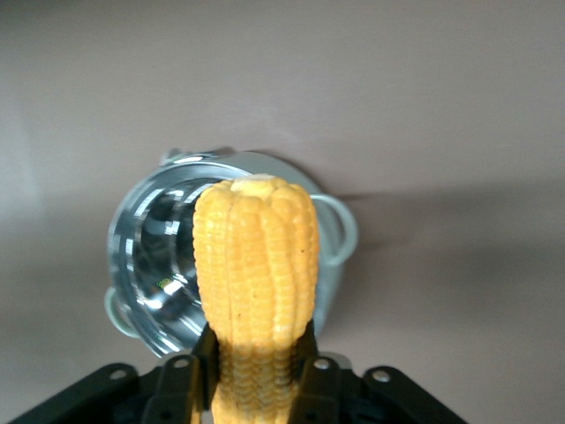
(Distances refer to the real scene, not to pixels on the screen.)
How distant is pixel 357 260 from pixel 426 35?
0.272 metres

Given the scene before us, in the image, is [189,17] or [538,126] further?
[189,17]

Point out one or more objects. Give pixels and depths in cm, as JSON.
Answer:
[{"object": "corn", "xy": [256, 265], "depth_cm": 12.5}]

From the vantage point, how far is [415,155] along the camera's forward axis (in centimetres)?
39.8

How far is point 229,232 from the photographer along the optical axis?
12.2 centimetres

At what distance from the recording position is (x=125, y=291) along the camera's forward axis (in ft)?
1.209

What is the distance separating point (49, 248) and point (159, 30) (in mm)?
400

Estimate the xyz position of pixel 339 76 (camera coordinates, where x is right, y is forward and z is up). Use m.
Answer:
(0.065, 0.402, 0.162)

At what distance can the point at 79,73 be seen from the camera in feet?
1.613

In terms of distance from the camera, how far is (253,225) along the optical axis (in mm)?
122

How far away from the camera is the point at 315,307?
33.1 centimetres

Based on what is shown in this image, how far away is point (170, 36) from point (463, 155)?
395 mm

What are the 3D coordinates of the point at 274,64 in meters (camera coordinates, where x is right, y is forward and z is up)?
(-0.012, 0.417, 0.183)

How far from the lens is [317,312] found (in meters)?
0.332

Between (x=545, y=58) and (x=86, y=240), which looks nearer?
(x=545, y=58)

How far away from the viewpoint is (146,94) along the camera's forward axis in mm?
470

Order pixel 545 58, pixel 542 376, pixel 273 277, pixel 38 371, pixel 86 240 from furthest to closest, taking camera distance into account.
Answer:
pixel 38 371
pixel 86 240
pixel 542 376
pixel 545 58
pixel 273 277

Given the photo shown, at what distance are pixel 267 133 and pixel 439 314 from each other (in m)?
0.315
